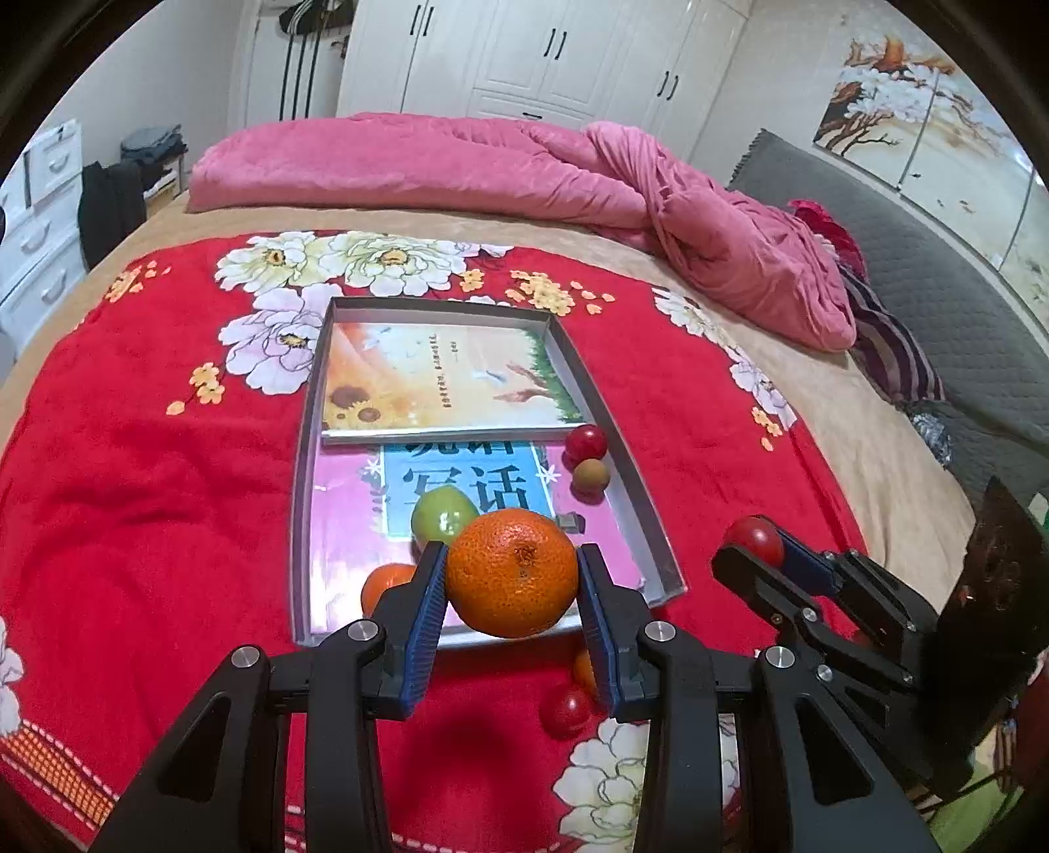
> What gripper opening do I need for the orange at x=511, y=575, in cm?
3.6 centimetres
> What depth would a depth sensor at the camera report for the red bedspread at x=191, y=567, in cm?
18.1 centimetres
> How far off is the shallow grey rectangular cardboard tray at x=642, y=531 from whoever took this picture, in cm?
27.3 centimetres
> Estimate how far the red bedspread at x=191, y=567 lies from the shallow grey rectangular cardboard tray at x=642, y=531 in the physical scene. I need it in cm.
30.4 centimetres
